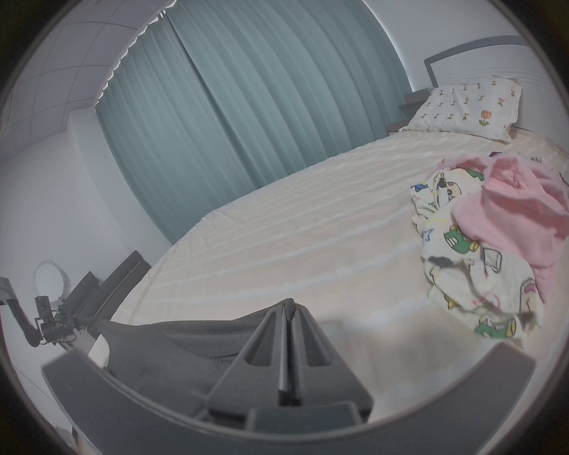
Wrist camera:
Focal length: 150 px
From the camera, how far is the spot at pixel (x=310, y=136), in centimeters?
About 109.4 centimeters.
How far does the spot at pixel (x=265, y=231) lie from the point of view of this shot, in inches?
About 16.5 inches.
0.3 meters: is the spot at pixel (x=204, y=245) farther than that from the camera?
Yes.
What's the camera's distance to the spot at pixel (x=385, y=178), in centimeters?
About 34.9 centimeters.
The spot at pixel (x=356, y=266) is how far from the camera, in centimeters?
About 19.5 centimeters.
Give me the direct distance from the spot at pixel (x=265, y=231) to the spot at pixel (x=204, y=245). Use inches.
About 12.5 inches.
